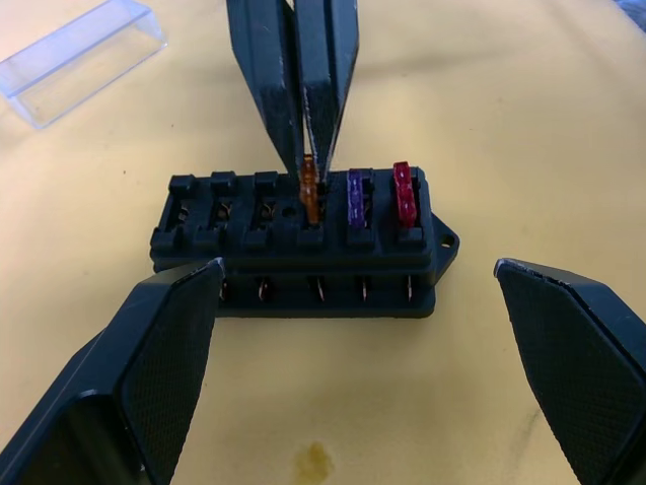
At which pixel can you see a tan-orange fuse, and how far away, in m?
(310, 195), 0.121 m

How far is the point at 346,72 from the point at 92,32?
0.201m

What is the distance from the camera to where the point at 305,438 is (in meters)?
0.118

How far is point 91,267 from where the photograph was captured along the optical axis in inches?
6.32

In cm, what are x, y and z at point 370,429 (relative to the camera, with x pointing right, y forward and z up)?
(1.4, 11.8, -5.5)

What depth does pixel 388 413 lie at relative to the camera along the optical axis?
0.392ft

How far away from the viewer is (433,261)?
0.396 feet

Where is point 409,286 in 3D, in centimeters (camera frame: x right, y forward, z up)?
(2.6, 12.5, -1.3)

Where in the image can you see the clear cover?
[81,59]

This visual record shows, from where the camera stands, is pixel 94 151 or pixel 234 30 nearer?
pixel 234 30

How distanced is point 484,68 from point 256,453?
19.3cm

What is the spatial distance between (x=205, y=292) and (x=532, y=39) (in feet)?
0.692

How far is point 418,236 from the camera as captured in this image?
0.378ft

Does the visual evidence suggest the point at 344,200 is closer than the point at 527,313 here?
No

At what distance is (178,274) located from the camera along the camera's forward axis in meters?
0.082

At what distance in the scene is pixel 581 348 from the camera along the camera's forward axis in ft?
0.225

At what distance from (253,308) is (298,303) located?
16 millimetres

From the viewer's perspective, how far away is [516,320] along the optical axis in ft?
0.300

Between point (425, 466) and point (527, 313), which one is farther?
point (425, 466)
